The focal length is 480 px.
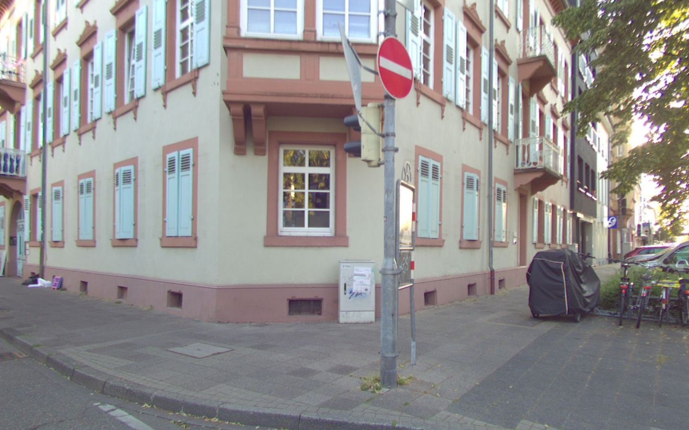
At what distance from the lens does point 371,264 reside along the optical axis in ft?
26.1

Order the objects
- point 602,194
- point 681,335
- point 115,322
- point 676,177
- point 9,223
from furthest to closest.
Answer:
point 602,194 → point 676,177 → point 9,223 → point 115,322 → point 681,335

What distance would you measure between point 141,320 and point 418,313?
16.7 ft

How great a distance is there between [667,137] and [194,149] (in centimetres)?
1059

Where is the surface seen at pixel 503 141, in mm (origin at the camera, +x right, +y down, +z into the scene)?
(4689, -2089, 14195)

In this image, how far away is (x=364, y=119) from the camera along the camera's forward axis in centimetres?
484

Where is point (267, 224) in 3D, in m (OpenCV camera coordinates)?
(-1.32, 0.16, 8.30)

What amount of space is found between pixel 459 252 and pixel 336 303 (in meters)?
4.13

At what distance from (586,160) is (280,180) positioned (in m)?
23.7

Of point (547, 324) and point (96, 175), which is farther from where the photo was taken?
point (96, 175)

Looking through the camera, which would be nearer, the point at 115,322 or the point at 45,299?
the point at 115,322

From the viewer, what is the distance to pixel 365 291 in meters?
7.92

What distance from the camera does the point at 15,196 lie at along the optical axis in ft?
62.1

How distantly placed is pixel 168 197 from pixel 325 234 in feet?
11.1

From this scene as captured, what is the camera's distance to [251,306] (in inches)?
319

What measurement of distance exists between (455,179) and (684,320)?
16.7ft

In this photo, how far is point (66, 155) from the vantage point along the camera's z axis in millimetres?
14334

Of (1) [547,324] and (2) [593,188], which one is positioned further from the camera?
(2) [593,188]

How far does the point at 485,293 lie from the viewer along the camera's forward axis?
12.5 metres

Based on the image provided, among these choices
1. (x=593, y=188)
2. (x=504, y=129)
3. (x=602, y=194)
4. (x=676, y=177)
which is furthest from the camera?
(x=602, y=194)

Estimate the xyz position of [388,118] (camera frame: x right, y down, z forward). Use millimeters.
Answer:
(438, -921, 4756)

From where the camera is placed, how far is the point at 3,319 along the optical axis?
897cm

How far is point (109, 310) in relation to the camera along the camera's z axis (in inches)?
392
